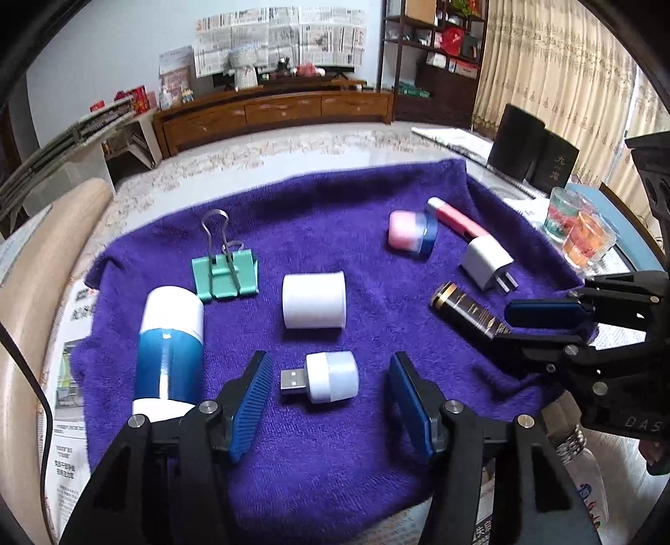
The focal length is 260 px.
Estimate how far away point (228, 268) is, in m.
0.146
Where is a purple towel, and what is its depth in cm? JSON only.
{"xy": [322, 472], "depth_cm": 9.3}
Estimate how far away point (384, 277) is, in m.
0.163
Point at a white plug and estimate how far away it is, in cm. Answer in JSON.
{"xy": [329, 375], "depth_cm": 10.3}
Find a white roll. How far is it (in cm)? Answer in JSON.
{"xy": [313, 299], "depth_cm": 12.2}
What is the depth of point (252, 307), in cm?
14.7
